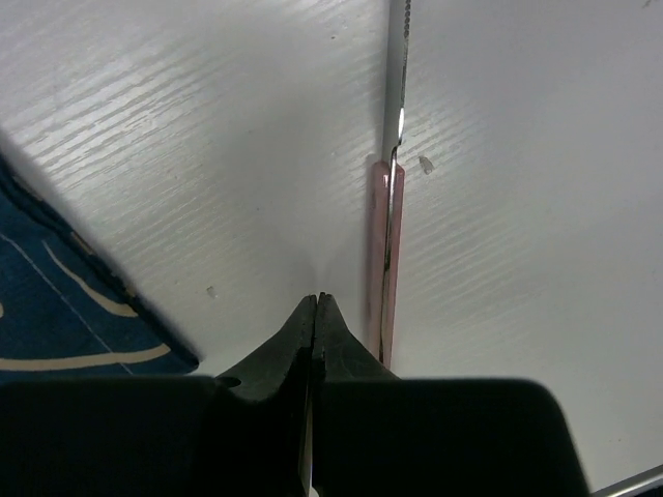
Estimate the distance from the camera to the surface at (x=627, y=31).
133 mm
Estimate the distance from the camera to the surface at (x=188, y=168).
133 mm
Estimate the distance from the camera to the surface at (x=55, y=242).
135 mm
Estimate the distance from the camera to the surface at (x=592, y=96).
141 mm
Estimate the distance from the camera to the surface at (x=342, y=55).
124 mm
Estimate the distance from the camera to the surface at (x=265, y=125).
130 mm
Depth estimate for the surface at (x=312, y=335), please.
103 mm
